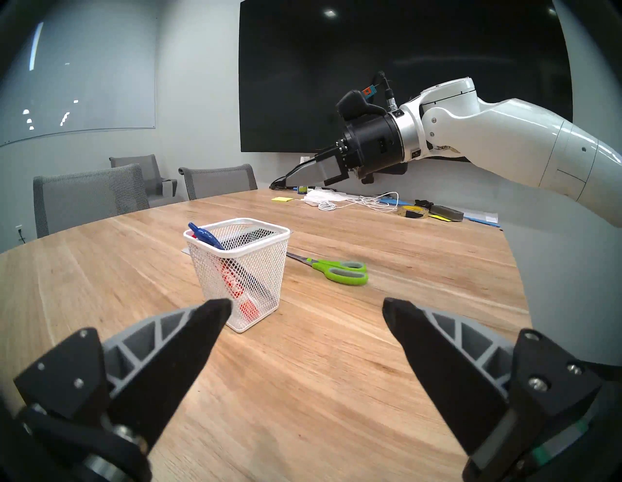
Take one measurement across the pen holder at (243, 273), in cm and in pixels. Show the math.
Physical size ≈ 13.7 cm
Edge pixels: (232, 219), (264, 317)
Size in the image = √((264 - 232)² + (317 - 219)²) = 103 px
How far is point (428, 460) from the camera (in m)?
0.139
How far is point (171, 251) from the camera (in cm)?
47.6
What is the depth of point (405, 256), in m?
0.495
